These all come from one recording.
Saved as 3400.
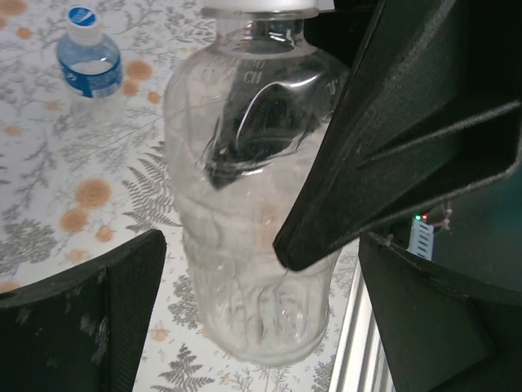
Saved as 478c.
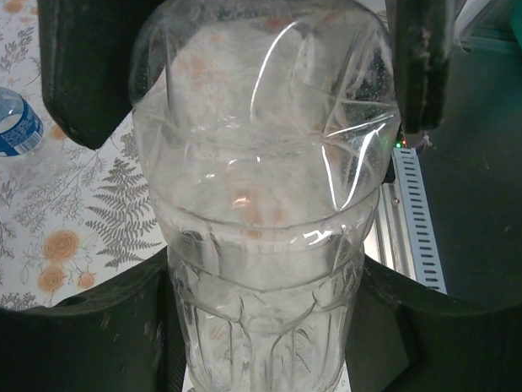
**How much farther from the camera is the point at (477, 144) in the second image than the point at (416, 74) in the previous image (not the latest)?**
487 millimetres

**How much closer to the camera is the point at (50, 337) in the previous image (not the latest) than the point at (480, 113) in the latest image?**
531 millimetres

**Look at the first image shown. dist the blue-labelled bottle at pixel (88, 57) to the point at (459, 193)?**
~366 millimetres

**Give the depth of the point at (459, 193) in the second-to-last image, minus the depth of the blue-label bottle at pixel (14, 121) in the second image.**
-245 millimetres

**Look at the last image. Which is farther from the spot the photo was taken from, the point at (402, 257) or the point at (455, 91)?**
The point at (455, 91)

